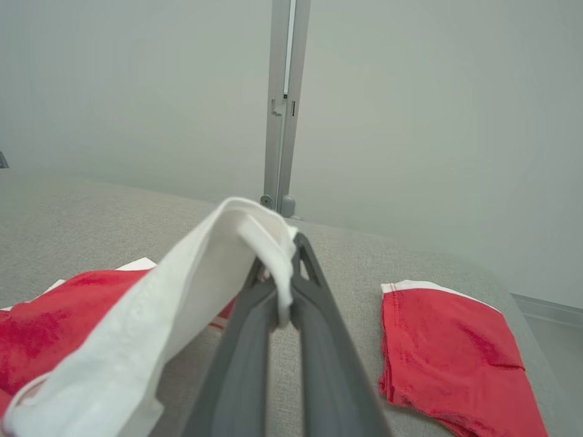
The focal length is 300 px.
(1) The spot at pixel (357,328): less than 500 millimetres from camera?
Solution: yes
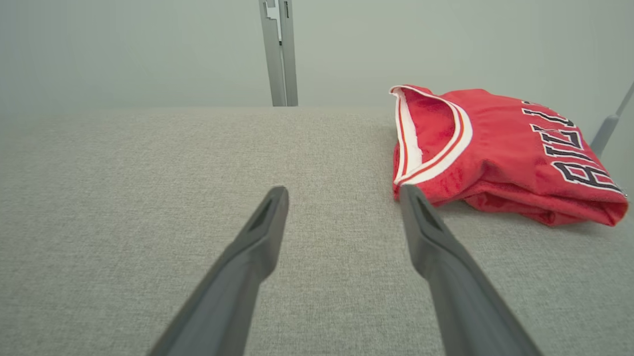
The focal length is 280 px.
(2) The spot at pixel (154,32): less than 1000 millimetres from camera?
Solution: yes
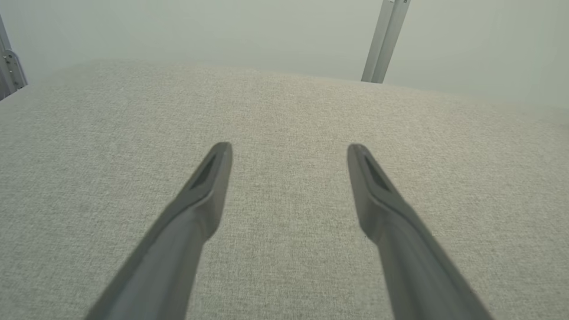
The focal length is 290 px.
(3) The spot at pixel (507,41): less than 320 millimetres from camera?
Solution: no
